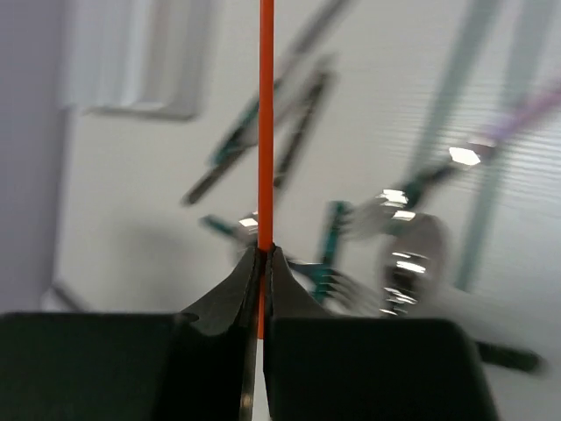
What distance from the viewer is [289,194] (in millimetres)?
335

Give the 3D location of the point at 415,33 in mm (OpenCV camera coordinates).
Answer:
(104, -140, 262)

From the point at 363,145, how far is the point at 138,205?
14.75 inches

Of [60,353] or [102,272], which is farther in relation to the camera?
[102,272]

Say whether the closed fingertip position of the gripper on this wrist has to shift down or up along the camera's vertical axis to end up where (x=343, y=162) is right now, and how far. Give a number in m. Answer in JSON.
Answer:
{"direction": "up", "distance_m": 0.063}

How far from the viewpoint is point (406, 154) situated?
0.263 metres

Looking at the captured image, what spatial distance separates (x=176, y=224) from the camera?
45.6 centimetres

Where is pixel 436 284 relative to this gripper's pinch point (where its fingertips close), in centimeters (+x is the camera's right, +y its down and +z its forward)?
(11.7, 3.2, 9.3)

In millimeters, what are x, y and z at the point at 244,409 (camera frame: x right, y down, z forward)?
(-8, 44, 78)

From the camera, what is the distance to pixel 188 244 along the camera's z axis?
0.438 metres

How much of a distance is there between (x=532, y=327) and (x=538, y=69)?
0.160 m

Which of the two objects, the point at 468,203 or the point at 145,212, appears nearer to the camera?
the point at 468,203

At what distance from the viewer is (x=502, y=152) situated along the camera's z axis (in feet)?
0.730

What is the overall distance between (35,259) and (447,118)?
77.7cm

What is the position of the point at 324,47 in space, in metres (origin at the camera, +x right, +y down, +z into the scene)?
(0.041, -0.155, 0.315)

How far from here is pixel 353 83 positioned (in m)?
0.294

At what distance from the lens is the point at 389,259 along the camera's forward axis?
10.56 inches

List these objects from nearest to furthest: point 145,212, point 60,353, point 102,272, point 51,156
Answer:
1. point 60,353
2. point 145,212
3. point 102,272
4. point 51,156

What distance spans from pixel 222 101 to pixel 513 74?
11.41 inches

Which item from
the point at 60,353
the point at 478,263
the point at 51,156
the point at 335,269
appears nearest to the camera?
the point at 60,353

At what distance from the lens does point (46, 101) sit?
0.639 m

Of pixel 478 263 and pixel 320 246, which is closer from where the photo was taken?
pixel 478 263

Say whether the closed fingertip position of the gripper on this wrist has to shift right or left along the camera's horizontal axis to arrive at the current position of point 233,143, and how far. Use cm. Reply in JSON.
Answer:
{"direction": "left", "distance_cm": 4.7}

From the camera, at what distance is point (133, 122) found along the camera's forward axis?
544 millimetres

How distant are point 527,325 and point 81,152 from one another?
754 mm

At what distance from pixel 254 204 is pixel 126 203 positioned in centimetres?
28.8

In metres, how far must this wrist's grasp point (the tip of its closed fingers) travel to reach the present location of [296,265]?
0.181
